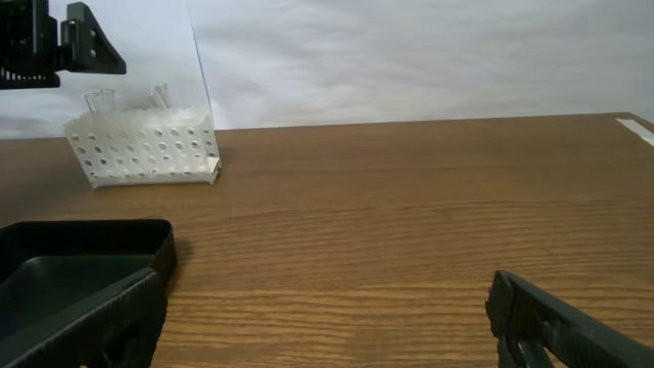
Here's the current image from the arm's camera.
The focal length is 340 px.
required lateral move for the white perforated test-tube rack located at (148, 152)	left
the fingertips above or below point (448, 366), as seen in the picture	above
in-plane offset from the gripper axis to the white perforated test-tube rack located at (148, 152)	left by 9.7 in / down by 3.9 in
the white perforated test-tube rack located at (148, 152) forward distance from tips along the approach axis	13.4 in
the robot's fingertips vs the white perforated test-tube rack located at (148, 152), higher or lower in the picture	lower
